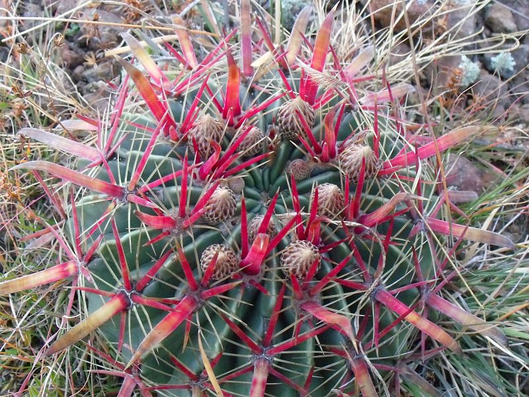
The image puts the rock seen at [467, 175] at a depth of 22.7 inches.
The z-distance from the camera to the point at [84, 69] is 24.6 inches.
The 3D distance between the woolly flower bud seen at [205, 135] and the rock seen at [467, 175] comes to 9.6 inches.
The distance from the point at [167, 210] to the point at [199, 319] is 2.3 inches.
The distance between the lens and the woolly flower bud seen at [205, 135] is 16.3 inches.
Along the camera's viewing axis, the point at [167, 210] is 16.0 inches out.
